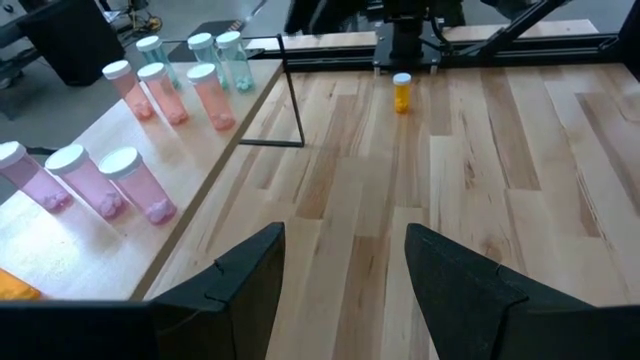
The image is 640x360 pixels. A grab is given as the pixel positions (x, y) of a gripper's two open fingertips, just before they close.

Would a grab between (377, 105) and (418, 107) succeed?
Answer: No

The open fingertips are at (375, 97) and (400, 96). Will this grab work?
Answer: No

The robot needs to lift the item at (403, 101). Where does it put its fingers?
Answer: [[387, 94], [415, 94]]

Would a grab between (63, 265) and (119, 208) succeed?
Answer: No

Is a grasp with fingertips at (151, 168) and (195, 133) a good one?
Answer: No

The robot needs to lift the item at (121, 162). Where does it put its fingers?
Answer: [[110, 209], [170, 170]]

